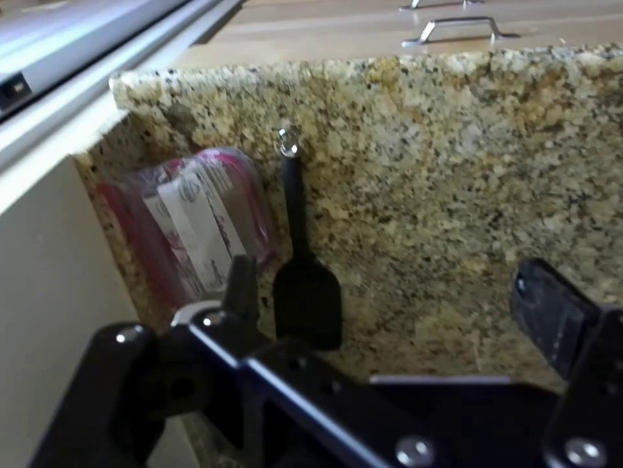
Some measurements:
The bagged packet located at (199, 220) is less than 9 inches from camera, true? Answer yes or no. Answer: No.
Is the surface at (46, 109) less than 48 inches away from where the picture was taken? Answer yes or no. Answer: Yes.
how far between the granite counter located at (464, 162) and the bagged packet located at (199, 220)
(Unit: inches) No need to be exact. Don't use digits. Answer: Eleven inches.
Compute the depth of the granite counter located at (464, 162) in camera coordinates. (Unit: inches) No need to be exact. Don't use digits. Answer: Twenty inches.
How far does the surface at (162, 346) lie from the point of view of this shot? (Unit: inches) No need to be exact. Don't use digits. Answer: Four inches.
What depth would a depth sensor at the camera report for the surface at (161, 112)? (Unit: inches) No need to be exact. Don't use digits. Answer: Twenty inches.
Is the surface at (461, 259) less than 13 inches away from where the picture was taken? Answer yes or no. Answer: No.
